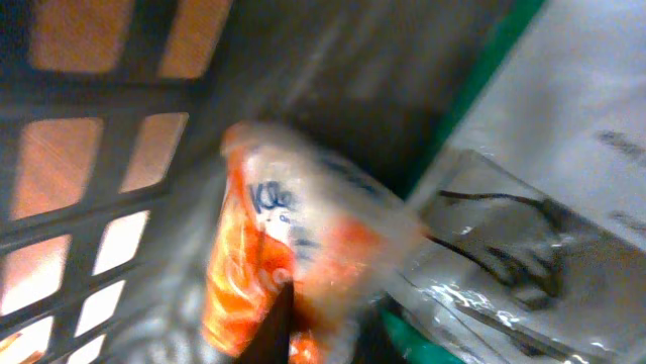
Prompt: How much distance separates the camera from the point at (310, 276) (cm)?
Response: approx. 8.3 centimeters

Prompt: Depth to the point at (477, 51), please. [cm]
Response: approx. 7.4 centimeters

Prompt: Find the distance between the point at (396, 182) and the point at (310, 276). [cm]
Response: approx. 3.5 centimeters

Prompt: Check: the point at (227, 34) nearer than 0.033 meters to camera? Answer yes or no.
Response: no

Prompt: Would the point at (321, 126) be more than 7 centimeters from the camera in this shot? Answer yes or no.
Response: yes

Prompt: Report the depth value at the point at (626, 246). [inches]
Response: approx. 2.6 inches

